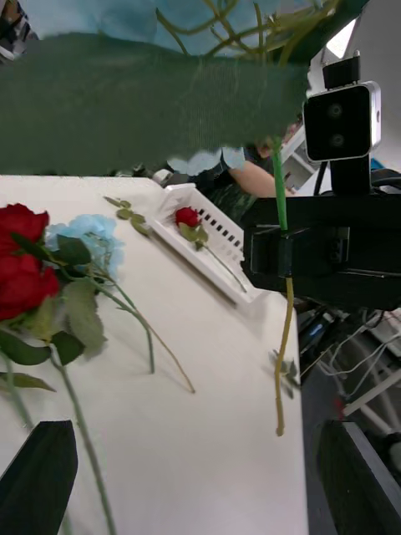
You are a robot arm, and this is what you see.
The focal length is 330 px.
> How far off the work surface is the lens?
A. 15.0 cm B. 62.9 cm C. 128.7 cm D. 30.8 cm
D
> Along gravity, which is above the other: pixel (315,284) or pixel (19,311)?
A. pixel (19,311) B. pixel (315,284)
B
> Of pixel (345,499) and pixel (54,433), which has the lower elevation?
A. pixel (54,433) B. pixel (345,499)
A
